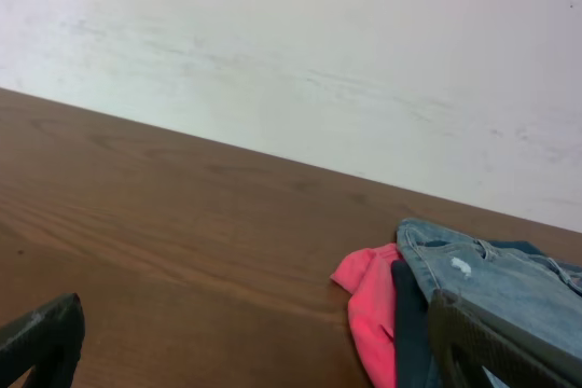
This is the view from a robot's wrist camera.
Give the lateral move that would center the gripper on the jeans at (539, 295). Answer: right by 27.8 cm
find the forward offset of the jeans at (539, 295) from the fingertips along the gripper's axis Answer: about 19.5 cm
